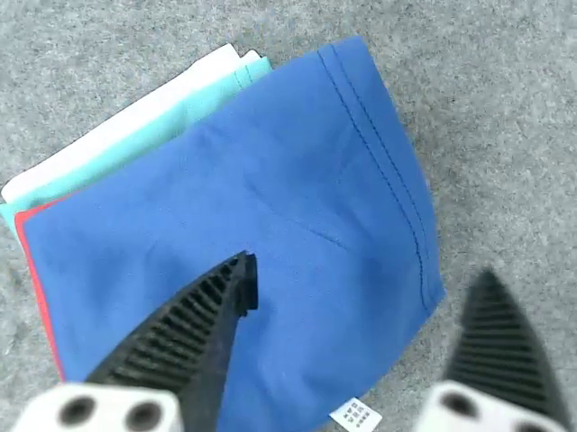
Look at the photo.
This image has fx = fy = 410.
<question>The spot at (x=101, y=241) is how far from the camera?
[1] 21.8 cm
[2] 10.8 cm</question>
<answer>1</answer>
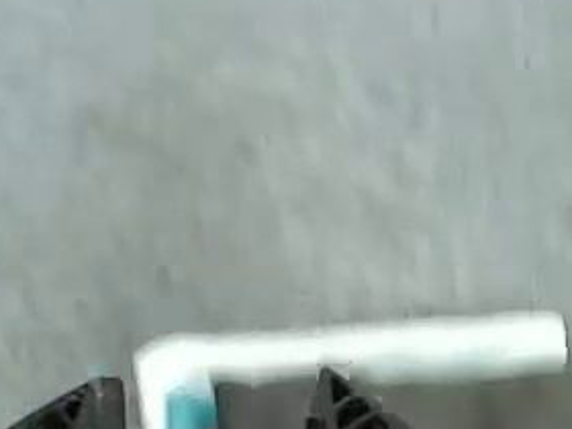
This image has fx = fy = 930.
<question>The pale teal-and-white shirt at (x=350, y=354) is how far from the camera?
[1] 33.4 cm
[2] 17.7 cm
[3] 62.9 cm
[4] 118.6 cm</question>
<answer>1</answer>
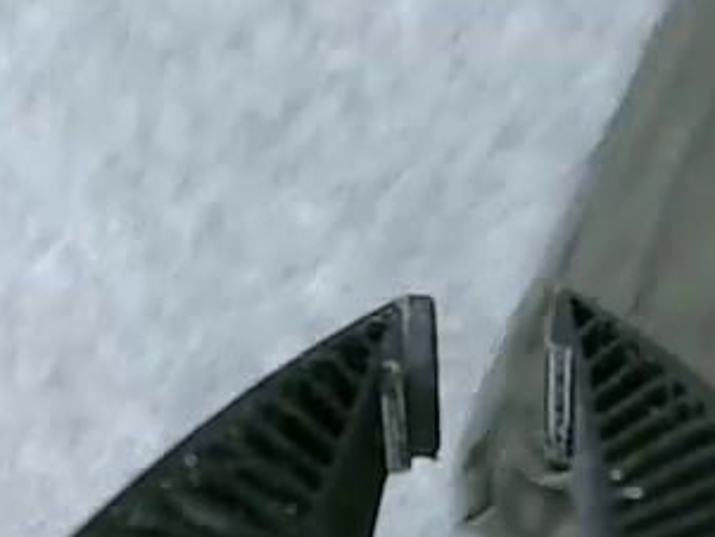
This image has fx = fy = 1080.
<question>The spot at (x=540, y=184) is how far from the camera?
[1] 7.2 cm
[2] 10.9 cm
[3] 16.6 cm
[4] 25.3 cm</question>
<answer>4</answer>
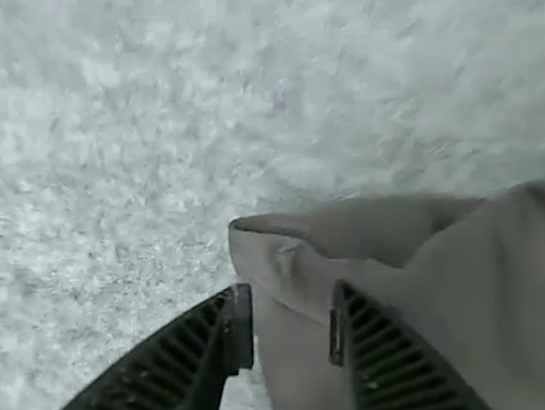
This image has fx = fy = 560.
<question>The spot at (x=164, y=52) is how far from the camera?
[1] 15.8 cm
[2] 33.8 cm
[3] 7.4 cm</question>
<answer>1</answer>
